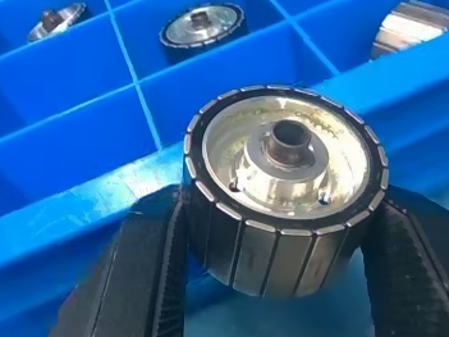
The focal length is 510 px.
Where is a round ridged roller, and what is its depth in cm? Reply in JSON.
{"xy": [288, 172], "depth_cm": 8.5}
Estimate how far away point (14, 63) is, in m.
0.178
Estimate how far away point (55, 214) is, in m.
0.105
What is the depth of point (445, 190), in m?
0.148
